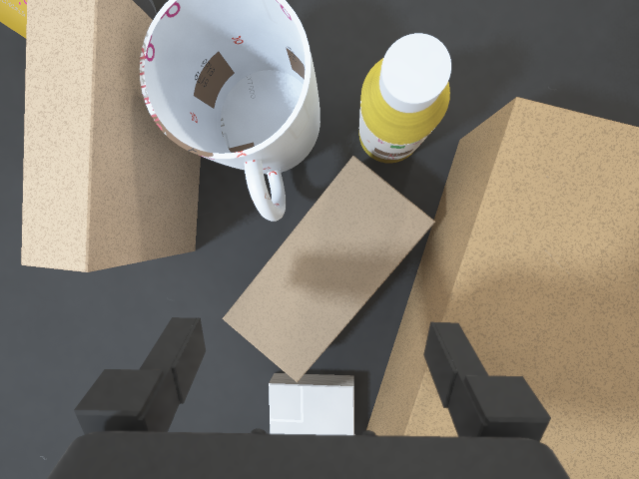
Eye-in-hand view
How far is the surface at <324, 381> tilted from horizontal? 88 deg
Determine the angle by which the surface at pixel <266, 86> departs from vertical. 90 deg
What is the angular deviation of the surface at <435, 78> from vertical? 90 deg
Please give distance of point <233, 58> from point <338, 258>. 15.9cm
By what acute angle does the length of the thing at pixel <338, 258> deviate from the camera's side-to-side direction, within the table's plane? 51 deg
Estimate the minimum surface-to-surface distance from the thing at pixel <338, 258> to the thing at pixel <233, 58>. 1.1cm
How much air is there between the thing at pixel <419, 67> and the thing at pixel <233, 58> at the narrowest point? 2.6cm
